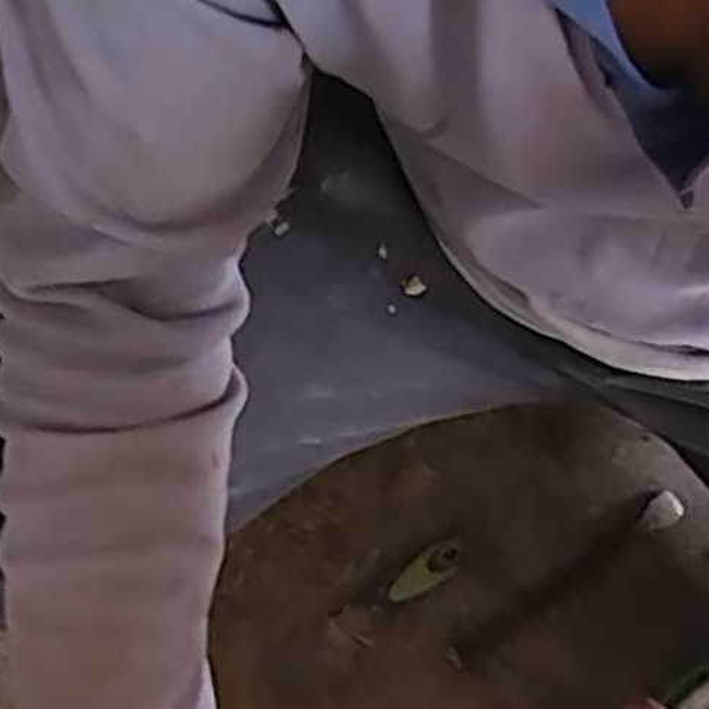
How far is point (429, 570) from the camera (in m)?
0.761
